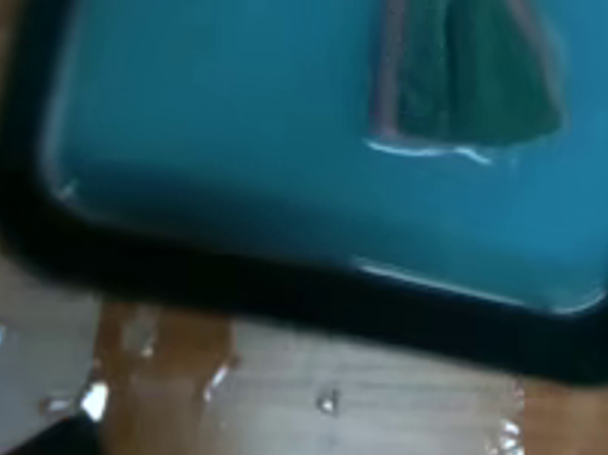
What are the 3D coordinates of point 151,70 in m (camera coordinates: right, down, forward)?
(-0.040, -0.043, 0.271)

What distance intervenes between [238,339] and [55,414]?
0.188 ft

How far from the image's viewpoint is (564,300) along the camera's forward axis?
0.960 feet

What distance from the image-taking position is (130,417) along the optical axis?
0.310 metres

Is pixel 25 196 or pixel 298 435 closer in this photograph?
pixel 25 196

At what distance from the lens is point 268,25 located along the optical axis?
10.49 inches

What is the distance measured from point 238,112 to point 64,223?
0.056 m

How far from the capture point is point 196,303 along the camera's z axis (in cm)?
28.0

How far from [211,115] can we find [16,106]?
51 mm

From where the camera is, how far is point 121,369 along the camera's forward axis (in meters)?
0.305

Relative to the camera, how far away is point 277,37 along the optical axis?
26.8 centimetres

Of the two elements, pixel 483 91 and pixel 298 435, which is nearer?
pixel 483 91

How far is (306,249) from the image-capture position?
0.944 ft

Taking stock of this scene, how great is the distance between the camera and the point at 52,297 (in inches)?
11.71

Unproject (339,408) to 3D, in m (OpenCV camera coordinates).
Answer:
(0.012, 0.055, 0.310)

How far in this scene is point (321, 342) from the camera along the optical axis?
0.993 ft

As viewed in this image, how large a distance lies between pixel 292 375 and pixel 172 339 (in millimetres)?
37

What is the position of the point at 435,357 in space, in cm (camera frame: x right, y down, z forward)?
(3.9, 3.7, 28.3)

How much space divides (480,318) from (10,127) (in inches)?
5.58
